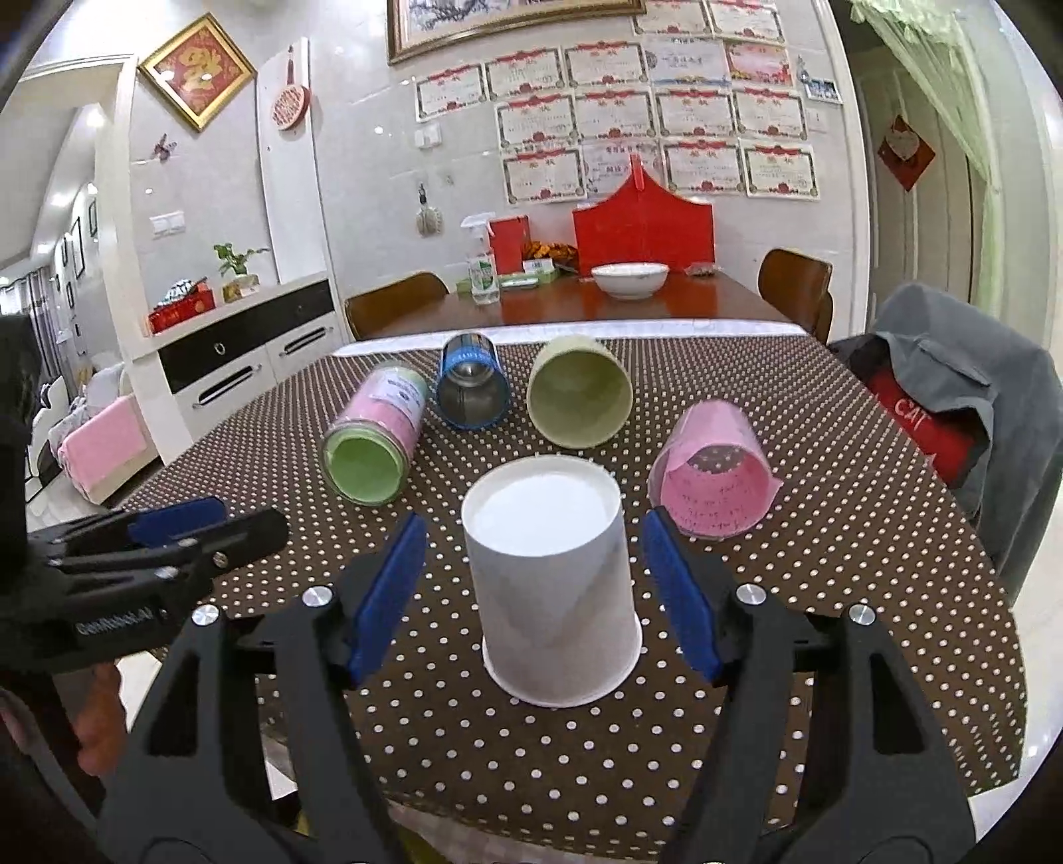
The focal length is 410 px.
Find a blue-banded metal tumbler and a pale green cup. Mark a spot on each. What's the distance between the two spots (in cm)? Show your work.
Blue-banded metal tumbler: at (470, 389), depth ~ 36.2 cm
Pale green cup: at (580, 393), depth ~ 34.3 cm
Offset in the image plane ~ 9.6 cm
Depth offset = 36.2 - 34.3 = 1.9 cm
Straight-line distance = sqrt(offset in the image plane**2 + depth offset**2) = sqrt(9.6**2 + 1.9**2) = 9.8 cm
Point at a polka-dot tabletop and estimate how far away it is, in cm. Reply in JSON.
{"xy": [830, 598], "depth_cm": 15.0}
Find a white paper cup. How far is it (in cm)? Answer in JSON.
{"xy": [555, 591], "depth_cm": 11.2}
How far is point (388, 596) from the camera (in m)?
0.09
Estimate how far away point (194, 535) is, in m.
0.10
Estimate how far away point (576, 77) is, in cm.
103.0
